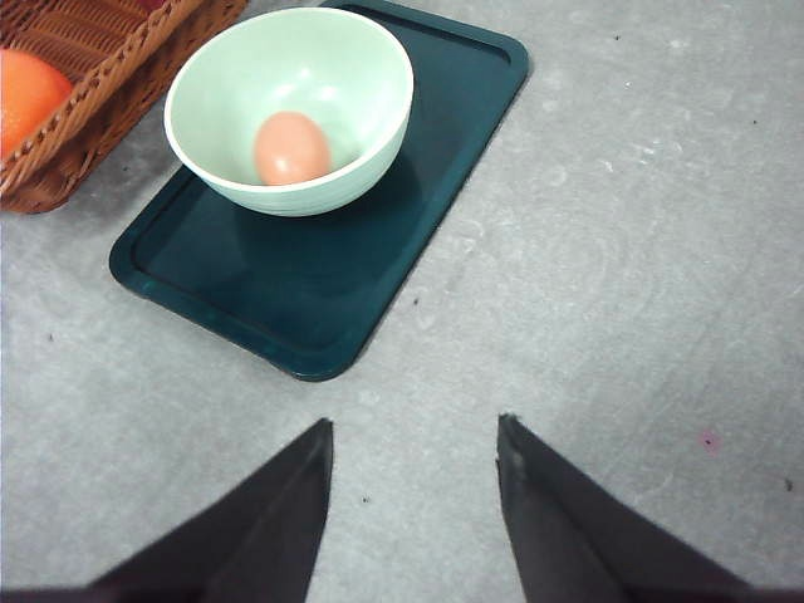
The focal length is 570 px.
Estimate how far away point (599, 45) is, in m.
0.389
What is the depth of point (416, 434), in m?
0.281
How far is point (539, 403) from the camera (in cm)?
28.3
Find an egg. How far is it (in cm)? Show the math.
Pixel: (292, 147)
Edge pixels: (254, 152), (325, 142)
Apparent size = √((325 - 254)² + (152 - 142)²) = 72 px
Physical size ≈ 4.0 cm
Depth = focal length × physical size / apparent size = 570 × 4.0 / 72 = 31.7 cm
